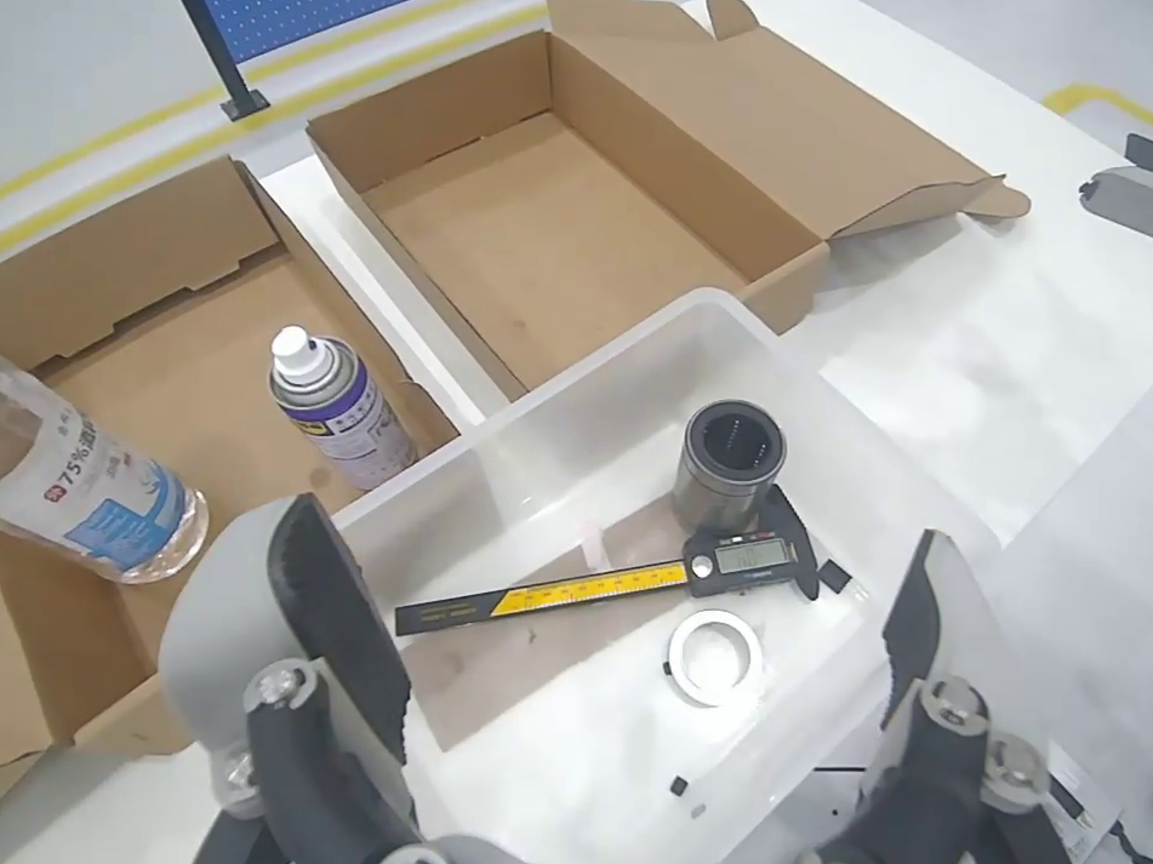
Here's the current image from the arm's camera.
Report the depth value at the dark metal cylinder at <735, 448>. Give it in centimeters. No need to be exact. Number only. 31
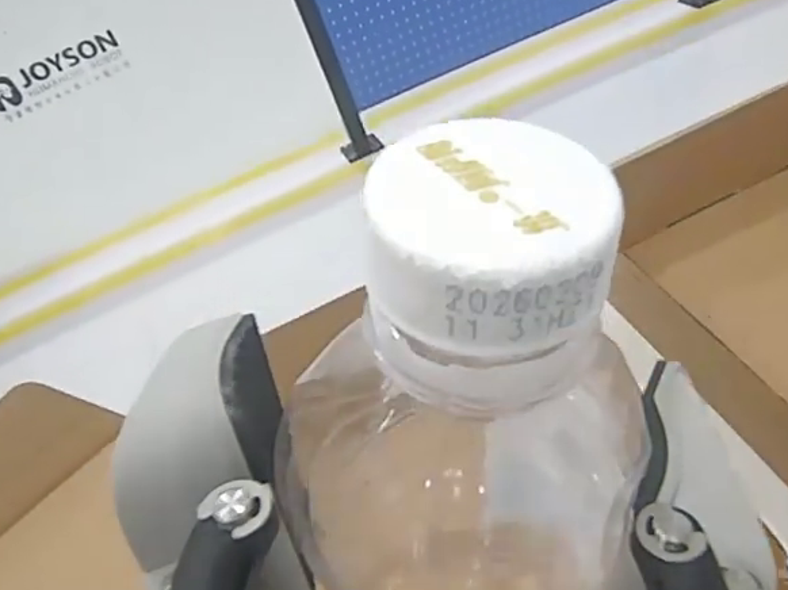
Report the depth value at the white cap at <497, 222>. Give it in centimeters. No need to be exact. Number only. 8
